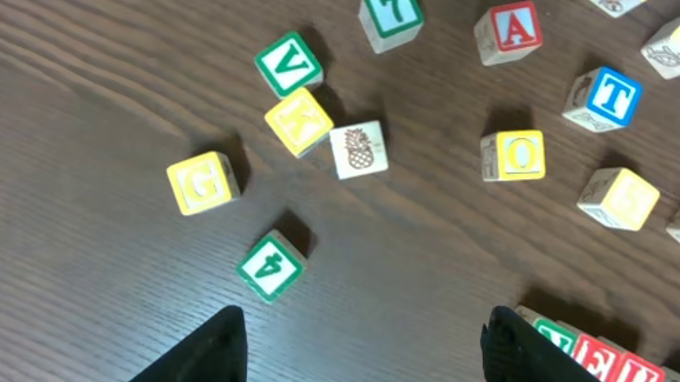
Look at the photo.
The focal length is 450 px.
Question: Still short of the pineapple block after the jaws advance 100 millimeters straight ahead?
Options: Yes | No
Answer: Yes

